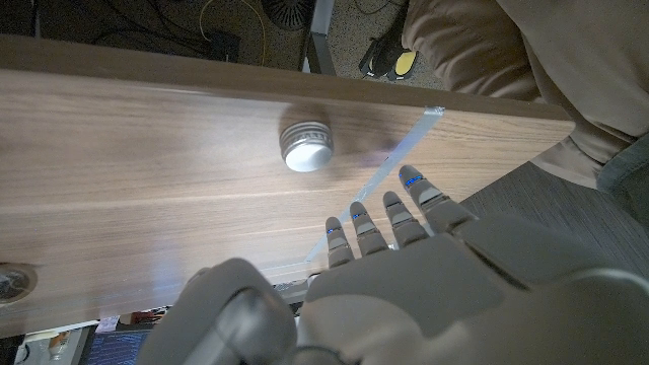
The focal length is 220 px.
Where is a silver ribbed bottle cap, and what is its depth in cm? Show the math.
Pixel: (305, 147)
Endpoints: (302, 121), (311, 171)
Span in the image = sqrt((311 - 302)^2 + (171 - 121)^2) = 51 px
Actual span ≈ 3.6 cm
Distance from the camera = focal length * actual span / span in the image = 220 * 3.6 / 51 = 15.5 cm
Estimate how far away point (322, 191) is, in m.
0.245
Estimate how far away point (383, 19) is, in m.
1.006
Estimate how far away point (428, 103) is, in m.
0.170
